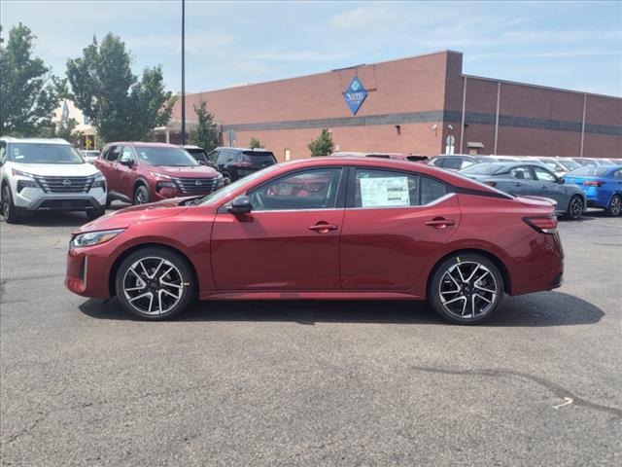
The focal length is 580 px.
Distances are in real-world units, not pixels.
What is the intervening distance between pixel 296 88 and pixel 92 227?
4478 centimetres

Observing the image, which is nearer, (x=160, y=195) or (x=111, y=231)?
(x=111, y=231)

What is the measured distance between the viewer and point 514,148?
135 feet

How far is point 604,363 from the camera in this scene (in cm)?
442

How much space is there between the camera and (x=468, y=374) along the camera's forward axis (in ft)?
13.6

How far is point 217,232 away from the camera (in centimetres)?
527

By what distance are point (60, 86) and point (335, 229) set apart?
3596 cm

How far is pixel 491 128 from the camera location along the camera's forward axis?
39.1 metres

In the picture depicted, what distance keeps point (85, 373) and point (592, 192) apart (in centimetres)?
1647

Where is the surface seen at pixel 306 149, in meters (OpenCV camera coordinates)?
(-0.36, -7.00, 48.06)

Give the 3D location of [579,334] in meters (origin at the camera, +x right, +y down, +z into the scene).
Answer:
(2.40, 0.90, 5.16)

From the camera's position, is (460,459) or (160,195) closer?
(460,459)

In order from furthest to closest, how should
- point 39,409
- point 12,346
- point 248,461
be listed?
point 12,346, point 39,409, point 248,461

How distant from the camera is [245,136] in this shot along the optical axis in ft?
183

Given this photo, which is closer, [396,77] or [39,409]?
[39,409]

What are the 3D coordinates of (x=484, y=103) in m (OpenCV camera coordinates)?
(11.51, -8.61, 38.28)

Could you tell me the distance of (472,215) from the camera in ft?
17.5

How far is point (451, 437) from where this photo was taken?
3.23m

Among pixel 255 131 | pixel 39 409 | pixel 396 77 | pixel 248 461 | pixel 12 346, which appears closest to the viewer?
pixel 248 461

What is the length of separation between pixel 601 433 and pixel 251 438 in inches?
78.5

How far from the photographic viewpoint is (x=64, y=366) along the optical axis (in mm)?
4242

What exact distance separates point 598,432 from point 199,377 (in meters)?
2.54

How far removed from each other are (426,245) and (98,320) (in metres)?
3.12
